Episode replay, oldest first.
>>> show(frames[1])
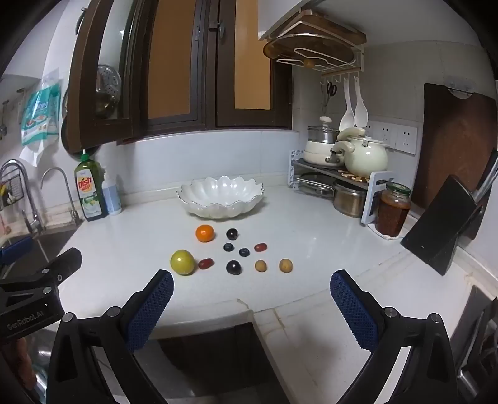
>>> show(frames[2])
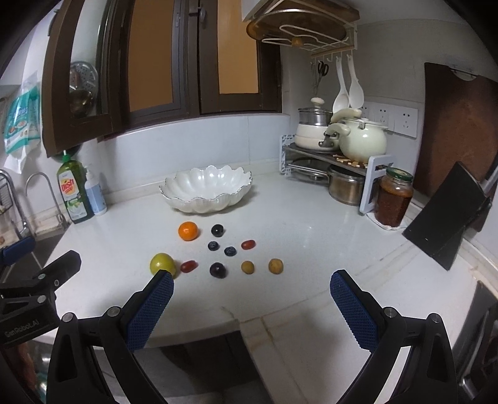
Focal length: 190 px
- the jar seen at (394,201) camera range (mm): 384
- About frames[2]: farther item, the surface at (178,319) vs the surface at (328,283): surface at (328,283)
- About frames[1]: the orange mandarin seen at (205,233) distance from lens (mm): 443
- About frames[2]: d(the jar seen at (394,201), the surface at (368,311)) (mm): 445
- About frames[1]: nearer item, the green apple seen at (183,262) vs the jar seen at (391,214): green apple
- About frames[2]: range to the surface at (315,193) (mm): 612
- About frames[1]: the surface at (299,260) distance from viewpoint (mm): 392
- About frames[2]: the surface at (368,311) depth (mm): 67
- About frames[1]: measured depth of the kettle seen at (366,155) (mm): 486
